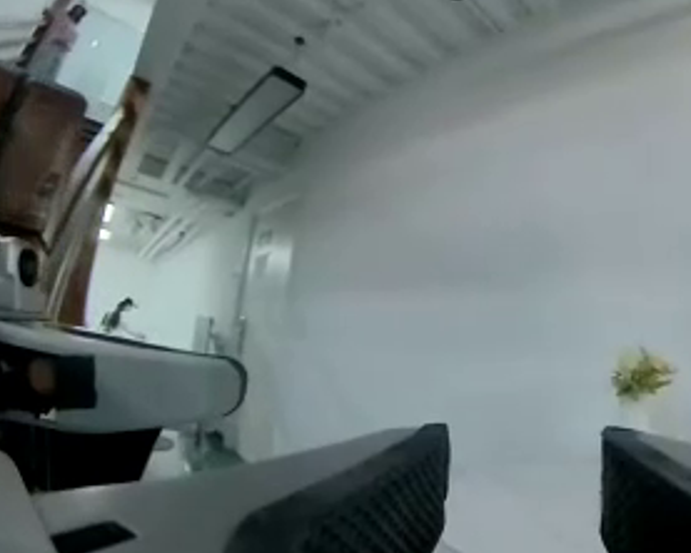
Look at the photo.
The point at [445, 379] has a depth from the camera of 1.39 meters.
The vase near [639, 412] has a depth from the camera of 0.61 meters.
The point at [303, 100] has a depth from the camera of 2.56 meters.
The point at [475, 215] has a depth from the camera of 1.41 meters.
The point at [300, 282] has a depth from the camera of 2.53 meters.
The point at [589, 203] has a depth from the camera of 0.99 meters.
